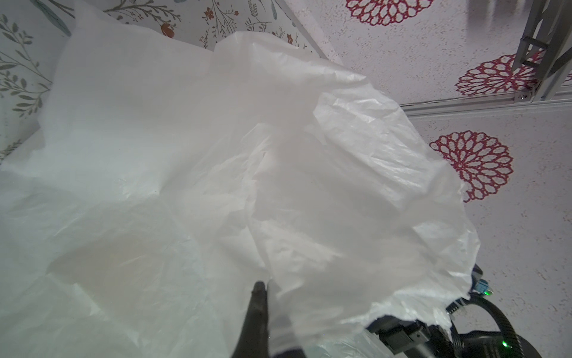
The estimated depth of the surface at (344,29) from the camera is 0.47 meters.
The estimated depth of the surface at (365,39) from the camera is 0.48 meters.
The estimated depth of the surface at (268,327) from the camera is 0.07 meters.
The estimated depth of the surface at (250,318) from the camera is 0.07 meters.
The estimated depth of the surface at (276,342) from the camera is 0.07 meters.
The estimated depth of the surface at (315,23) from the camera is 0.46 meters.
